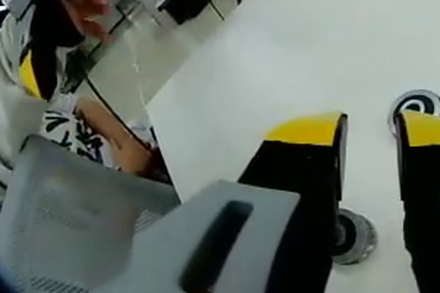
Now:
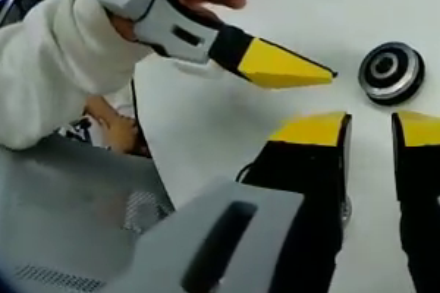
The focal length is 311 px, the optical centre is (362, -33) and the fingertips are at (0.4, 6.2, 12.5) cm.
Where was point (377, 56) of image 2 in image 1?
[405, 102]
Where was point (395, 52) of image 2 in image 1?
[421, 98]
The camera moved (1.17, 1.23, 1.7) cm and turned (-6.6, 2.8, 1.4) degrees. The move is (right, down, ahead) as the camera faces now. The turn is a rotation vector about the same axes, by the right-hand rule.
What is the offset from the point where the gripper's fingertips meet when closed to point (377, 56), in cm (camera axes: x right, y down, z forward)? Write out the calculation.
Same point in image 1: (405, 102)
Lens distortion: too large to triangulate
Estimated depth ~ 20.2 cm
Right of the camera ~ 1.0 cm
Down from the camera ~ 6.0 cm
From the fingertips = (right, down, depth) - fingertips = (1.0, 6.0, 20.2) - (0.4, 6.2, 12.5) = (0.6, -0.2, 7.7) cm
Between the fingers? no
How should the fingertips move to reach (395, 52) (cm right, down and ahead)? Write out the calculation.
Same point in image 1: (421, 98)
Lens distortion: too large to triangulate
Estimated depth ~ 19.8 cm
Right of the camera ~ 2.2 cm
Down from the camera ~ 5.6 cm
From the fingertips = (right, down, depth) - fingertips = (2.2, 5.6, 19.8) - (0.4, 6.2, 12.5) = (1.8, -0.6, 7.3) cm
Between the fingers? no
